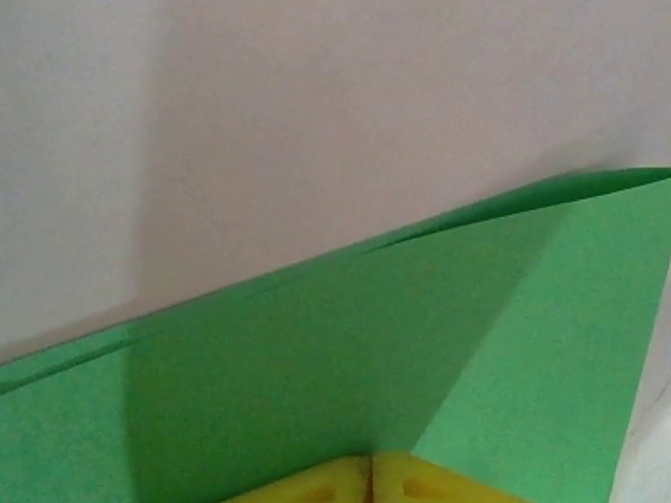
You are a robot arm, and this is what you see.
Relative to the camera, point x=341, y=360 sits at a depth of 8.2 cm.
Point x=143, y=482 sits 7.2 cm from the camera.
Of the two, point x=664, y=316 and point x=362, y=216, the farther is point x=664, y=316.
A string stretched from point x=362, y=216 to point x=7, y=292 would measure 3.6 cm.
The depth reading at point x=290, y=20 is 6.2 cm.
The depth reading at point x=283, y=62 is 6.3 cm.
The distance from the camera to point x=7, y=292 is 5.6 cm.
